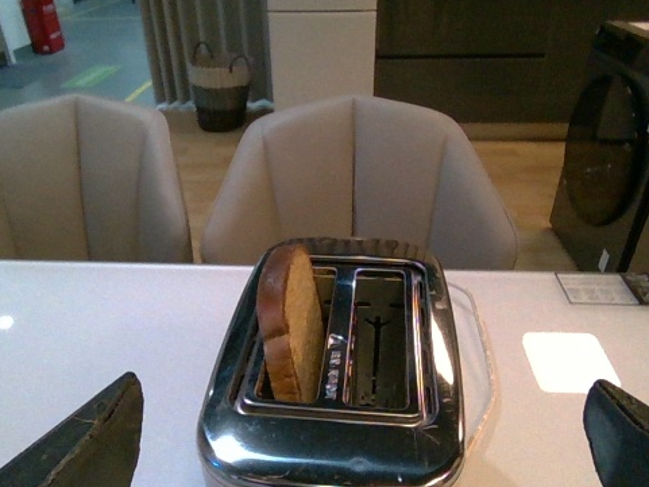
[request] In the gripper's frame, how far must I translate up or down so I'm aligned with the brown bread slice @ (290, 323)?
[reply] down 5.0 inches
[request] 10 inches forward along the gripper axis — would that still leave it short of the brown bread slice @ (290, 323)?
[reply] no
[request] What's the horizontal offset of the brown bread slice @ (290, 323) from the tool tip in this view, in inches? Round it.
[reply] left 1 inch
